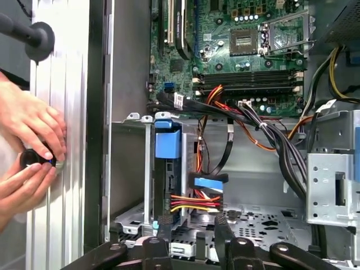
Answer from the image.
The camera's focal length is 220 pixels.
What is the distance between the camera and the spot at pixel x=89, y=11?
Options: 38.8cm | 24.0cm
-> 24.0cm
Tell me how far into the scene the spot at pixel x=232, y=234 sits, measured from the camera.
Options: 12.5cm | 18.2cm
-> 12.5cm
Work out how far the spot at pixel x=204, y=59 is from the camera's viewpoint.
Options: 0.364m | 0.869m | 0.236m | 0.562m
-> 0.364m
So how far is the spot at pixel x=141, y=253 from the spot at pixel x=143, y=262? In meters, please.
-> 0.006m.
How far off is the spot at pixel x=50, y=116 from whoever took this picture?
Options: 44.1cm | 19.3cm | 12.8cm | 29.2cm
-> 44.1cm
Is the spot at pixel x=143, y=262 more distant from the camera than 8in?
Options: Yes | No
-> No
